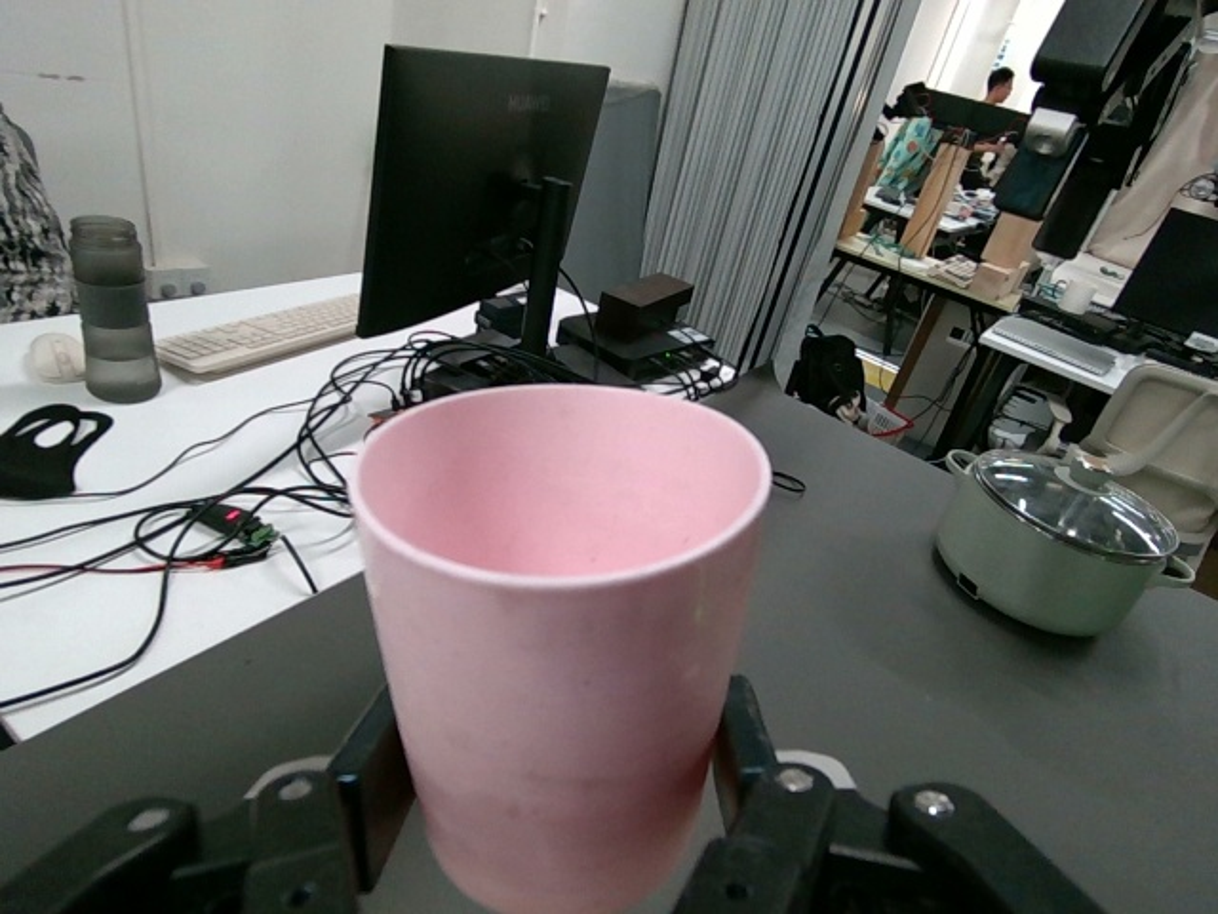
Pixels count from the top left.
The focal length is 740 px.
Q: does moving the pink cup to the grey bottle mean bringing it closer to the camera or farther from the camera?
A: farther
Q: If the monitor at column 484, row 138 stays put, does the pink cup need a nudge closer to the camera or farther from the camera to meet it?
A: farther
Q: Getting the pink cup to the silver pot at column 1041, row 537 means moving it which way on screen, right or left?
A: right
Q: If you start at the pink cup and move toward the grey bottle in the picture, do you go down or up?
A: up
